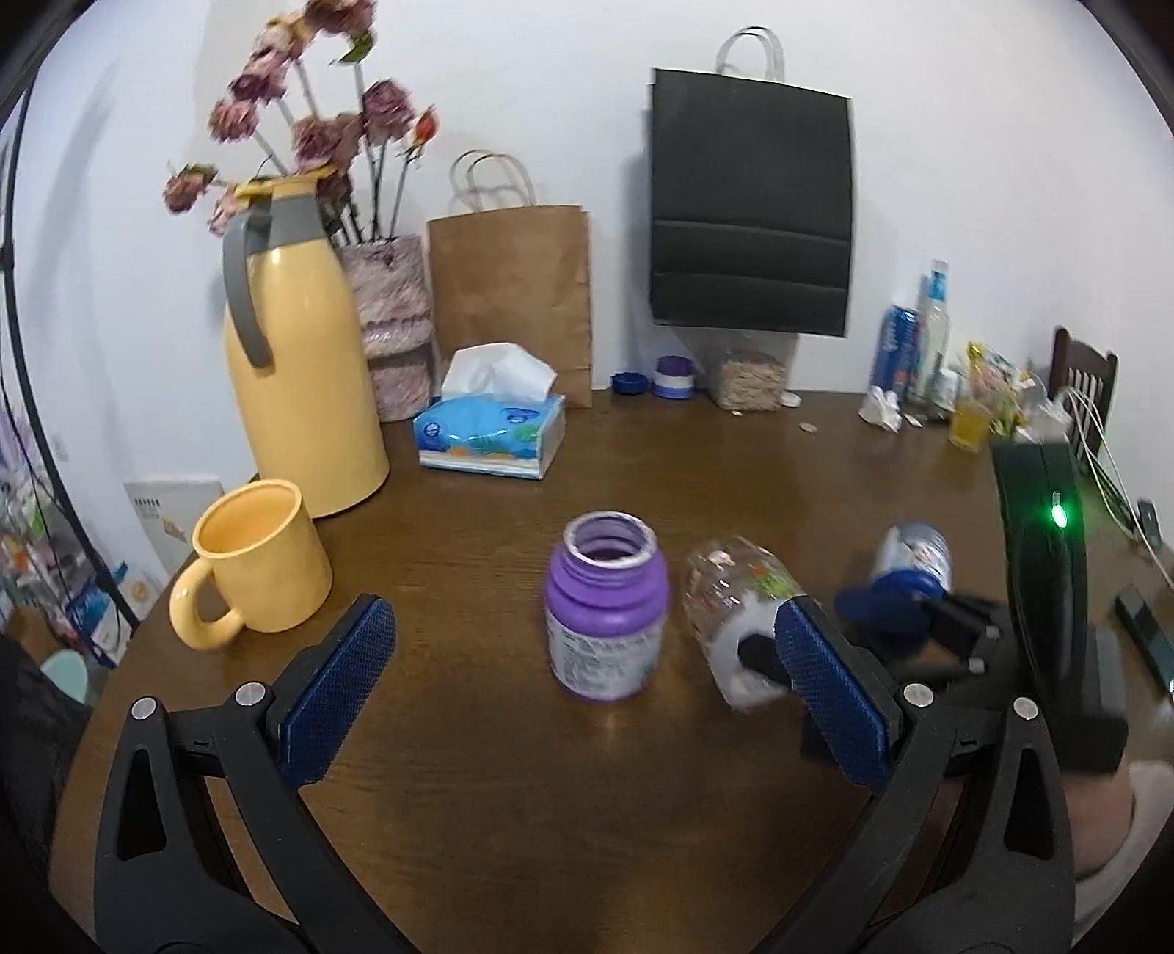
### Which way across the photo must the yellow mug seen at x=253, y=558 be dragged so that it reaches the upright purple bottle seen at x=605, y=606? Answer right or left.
Right

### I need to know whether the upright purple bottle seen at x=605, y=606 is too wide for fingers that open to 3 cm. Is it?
Yes

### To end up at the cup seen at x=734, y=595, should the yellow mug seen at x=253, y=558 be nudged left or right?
Right

